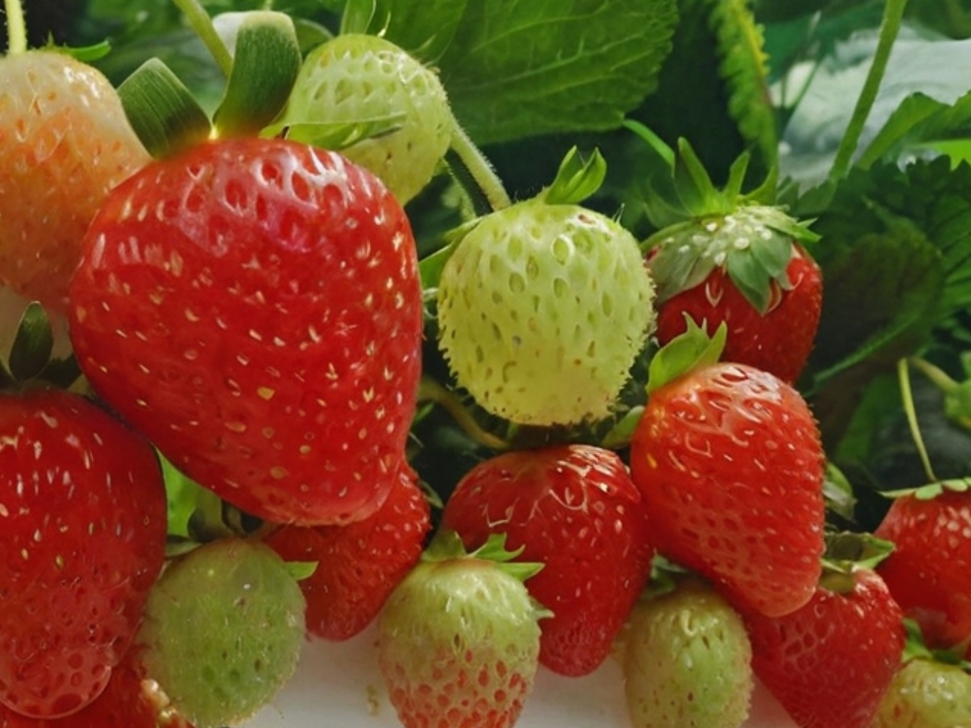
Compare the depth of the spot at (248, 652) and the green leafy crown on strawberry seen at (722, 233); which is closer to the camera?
spot at (248, 652)

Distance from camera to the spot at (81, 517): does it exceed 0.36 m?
Nope

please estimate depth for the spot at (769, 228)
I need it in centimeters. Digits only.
32.6

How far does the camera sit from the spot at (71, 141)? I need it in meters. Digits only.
0.238

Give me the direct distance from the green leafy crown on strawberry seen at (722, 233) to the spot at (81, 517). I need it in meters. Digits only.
0.144

